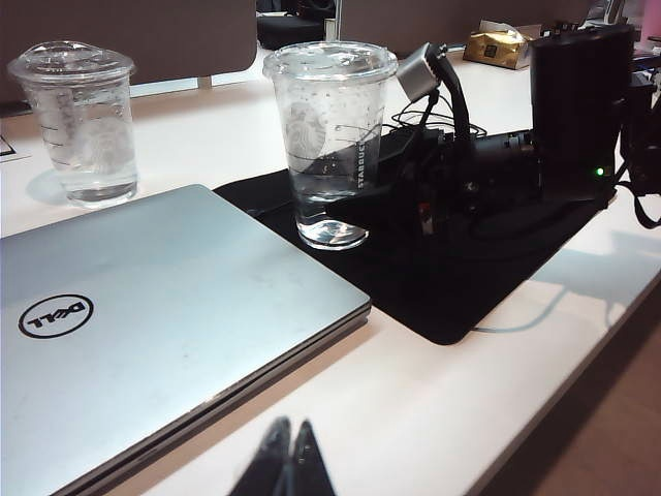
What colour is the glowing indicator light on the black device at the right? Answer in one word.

Green

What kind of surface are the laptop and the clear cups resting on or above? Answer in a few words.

A white office desk

What's farther from the viewpoint: the cup seen at (328, 135) or the laptop seen at (135, 331)?

cup

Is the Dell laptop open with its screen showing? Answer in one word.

No

